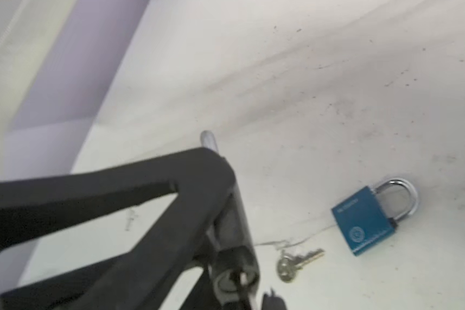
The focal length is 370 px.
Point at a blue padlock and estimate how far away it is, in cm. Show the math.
Position in the image: (362, 219)
Edges: (342, 232), (415, 188)
Size in the image = sqrt((415 - 342)^2 + (232 - 188)^2) = 85 px
Real size ≈ 6.2 cm
Depth = focal length * real size / size in the image = 370 * 6.2 / 85 = 27.0 cm
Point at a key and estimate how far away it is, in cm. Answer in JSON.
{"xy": [290, 262], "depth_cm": 30.3}
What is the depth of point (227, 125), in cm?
40.9
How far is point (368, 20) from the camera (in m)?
0.362
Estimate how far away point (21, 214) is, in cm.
8.7
